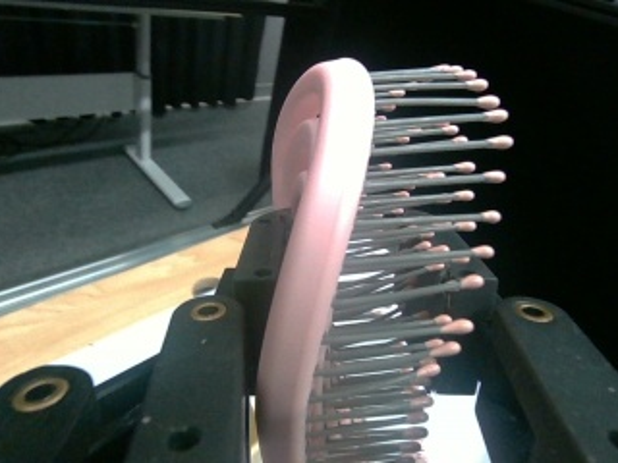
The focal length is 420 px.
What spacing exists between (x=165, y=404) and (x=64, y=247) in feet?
4.91

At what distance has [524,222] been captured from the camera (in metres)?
0.96

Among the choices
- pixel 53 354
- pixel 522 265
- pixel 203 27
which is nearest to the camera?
pixel 53 354

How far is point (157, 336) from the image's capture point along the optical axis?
0.42 meters

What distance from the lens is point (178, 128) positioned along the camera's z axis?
2.16 metres

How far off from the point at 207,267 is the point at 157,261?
0.06 meters

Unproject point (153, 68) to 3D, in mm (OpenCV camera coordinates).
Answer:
(-764, -802, 2050)

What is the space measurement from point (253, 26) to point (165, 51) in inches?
20.60

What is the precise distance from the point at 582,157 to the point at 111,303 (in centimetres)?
89.4

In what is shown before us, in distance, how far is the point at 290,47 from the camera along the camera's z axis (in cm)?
135.9

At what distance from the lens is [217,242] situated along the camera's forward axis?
0.59m

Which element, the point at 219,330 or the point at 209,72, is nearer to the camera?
the point at 219,330

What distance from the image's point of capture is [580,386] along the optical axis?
0.06m

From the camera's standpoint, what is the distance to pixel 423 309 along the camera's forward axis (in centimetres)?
8.3

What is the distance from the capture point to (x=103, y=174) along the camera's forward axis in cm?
169.6

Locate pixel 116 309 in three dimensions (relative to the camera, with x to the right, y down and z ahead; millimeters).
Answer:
(-211, 86, 459)
